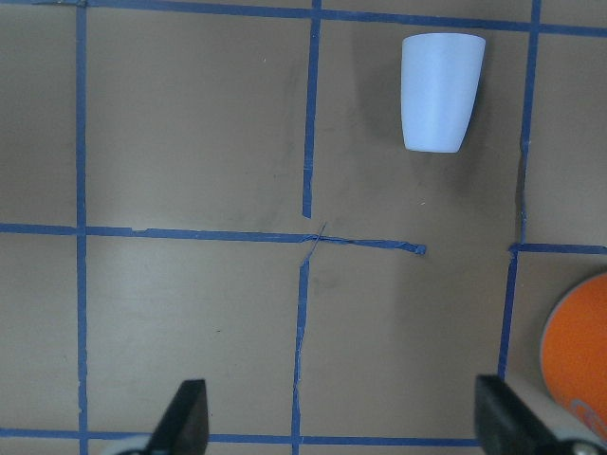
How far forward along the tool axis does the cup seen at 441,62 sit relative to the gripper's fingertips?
10.4 inches
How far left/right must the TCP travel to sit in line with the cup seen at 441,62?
4.3 inches to the right
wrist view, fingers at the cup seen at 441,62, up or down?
up
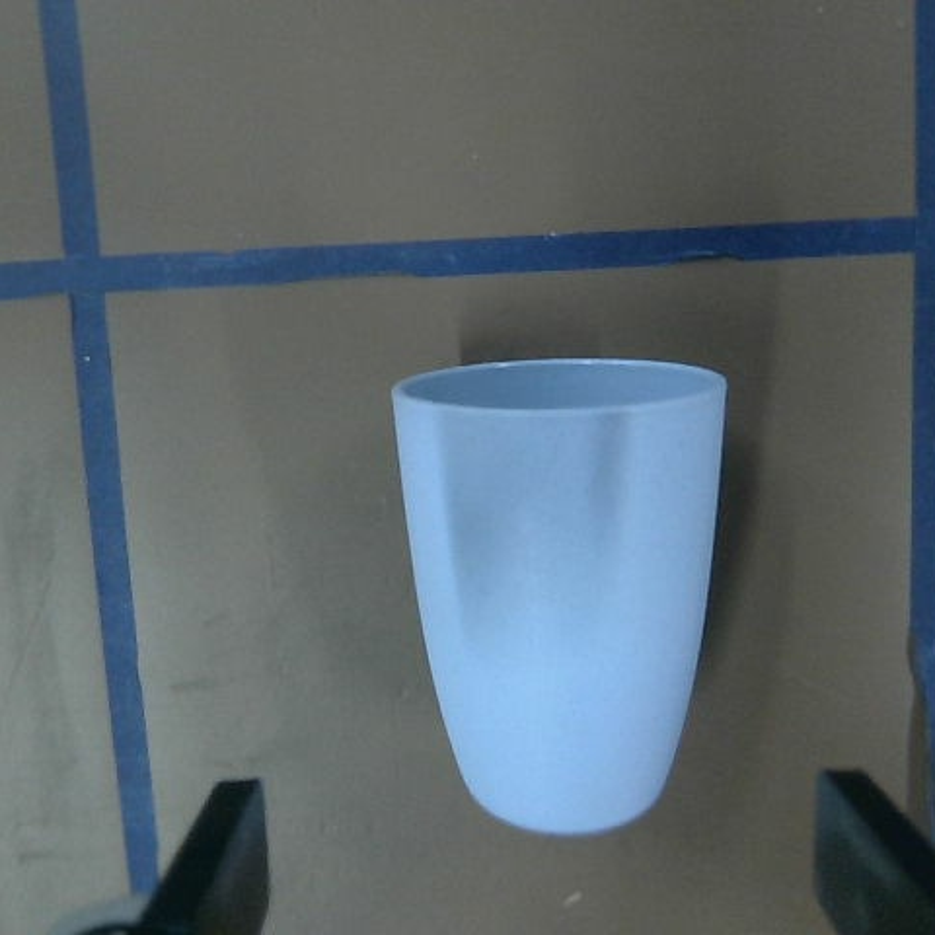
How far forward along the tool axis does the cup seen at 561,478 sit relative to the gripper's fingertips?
1.1 inches
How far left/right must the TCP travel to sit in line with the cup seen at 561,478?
0.3 inches to the right
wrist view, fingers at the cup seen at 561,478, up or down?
up
